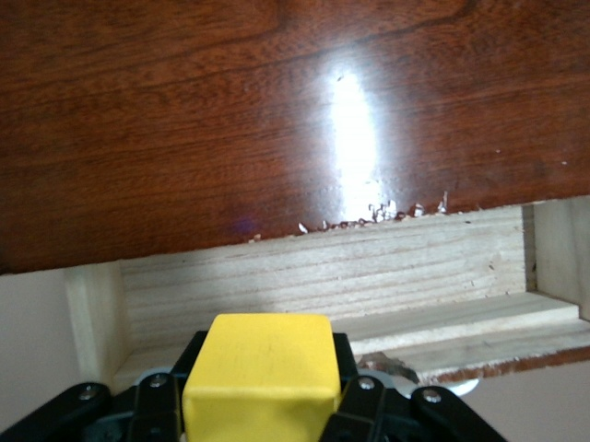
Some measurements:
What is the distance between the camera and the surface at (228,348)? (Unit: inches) 5 in, roughly.
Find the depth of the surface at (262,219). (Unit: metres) 0.16 m or so.
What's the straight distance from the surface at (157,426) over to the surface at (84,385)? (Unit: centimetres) Around 4 cm, point to point.
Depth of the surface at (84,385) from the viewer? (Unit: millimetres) I'd say 112 mm.
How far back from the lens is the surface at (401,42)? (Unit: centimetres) Roughly 16 cm from the viewpoint.
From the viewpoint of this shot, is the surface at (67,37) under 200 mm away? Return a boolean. True
